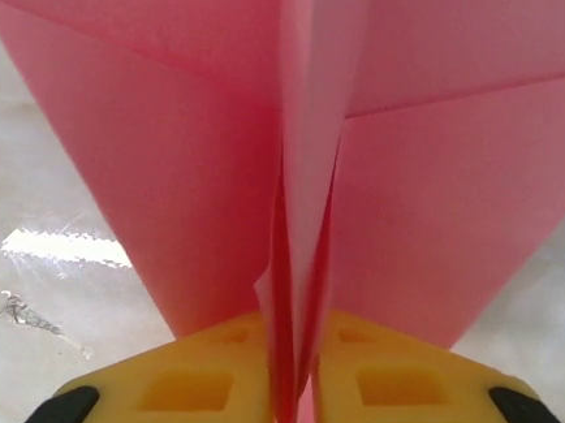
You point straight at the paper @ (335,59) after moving 7 millimeters right and 44 millimeters up.
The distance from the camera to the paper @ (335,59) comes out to 97 millimeters.
